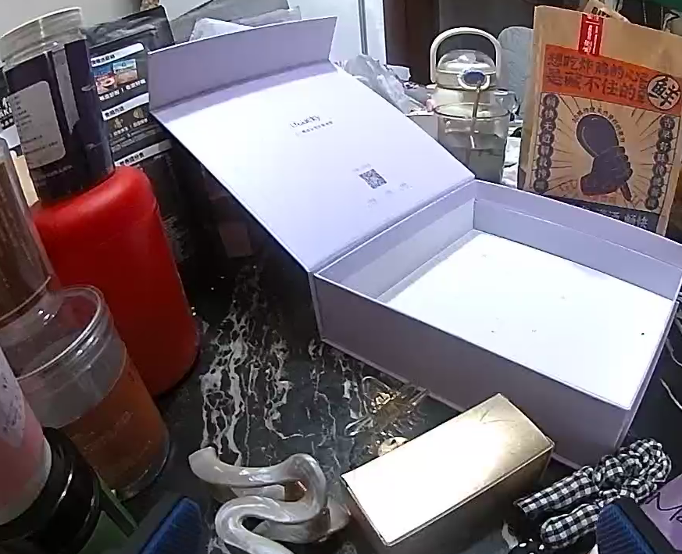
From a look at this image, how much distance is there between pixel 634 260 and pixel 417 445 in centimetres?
27.9

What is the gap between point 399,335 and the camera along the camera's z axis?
29.1 cm

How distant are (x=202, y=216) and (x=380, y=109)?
0.204 m

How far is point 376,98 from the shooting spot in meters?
0.481

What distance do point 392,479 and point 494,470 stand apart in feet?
0.158

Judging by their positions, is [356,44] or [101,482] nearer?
[101,482]

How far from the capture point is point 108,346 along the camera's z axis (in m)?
0.230

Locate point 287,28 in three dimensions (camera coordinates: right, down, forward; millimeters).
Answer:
(-59, -254, 440)

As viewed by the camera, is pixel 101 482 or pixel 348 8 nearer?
pixel 101 482

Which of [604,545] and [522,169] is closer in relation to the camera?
[604,545]

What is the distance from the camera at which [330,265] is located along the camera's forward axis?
33.7cm

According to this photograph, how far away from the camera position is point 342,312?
12.69 inches

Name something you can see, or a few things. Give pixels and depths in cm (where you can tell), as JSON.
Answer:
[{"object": "glass kettle", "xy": [468, 96]}, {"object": "open white gift box", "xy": [499, 307], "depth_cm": 36.2}, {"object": "gold box", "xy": [448, 491], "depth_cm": 19.6}, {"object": "pearly wavy hair clip", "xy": [273, 526], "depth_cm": 19.8}, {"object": "gingham scrunchie", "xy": [601, 483], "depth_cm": 19.7}, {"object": "brown paper bag", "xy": [605, 119], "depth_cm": 37.3}]

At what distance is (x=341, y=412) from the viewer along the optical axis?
0.965 ft

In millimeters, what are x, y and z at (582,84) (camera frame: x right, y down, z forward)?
(204, -179, 363)

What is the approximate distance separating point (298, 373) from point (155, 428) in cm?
10.7

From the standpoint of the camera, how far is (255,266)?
0.466m

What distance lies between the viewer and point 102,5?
772 millimetres
